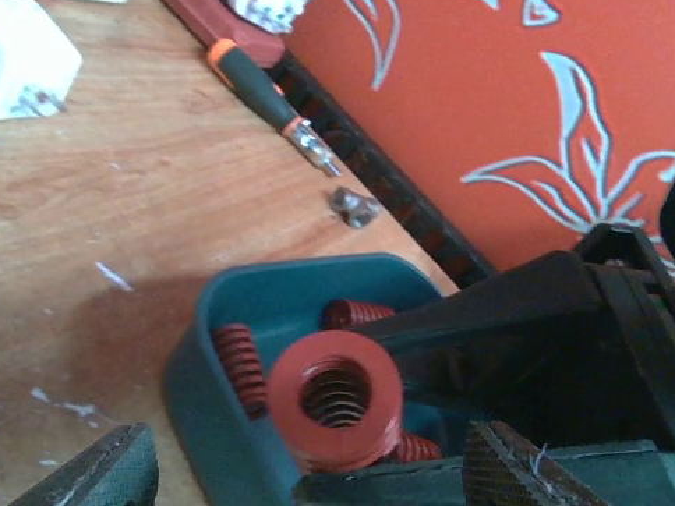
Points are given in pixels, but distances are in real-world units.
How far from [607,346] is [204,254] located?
302 millimetres

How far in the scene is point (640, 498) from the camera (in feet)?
0.36

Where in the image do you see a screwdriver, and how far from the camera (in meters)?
[268,89], 0.572 meters

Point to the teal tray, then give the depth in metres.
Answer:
(215,404), 0.248 metres

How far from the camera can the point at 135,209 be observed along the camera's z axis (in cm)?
37.3

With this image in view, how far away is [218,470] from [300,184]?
1.130ft

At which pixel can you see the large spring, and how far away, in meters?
[336,399], 0.127 meters

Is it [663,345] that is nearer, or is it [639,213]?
[663,345]

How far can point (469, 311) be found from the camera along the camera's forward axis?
139 millimetres

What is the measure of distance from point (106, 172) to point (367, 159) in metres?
0.38

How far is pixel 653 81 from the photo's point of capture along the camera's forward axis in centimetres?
58.3

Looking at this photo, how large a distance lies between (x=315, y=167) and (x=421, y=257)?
15.8 centimetres

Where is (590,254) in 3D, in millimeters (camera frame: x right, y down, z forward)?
(74, 0, 164)

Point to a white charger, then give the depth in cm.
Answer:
(6,52), 30.5 cm

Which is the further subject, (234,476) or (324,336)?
(234,476)

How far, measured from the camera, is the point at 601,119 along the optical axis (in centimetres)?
61.3

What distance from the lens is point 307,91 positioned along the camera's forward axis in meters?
0.70

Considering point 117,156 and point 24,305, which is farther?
point 117,156

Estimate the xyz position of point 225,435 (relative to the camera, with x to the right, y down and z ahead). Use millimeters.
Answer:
(-52, 84, 246)

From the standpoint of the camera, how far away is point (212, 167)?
0.47 metres

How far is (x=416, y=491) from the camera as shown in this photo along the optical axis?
4.48 inches
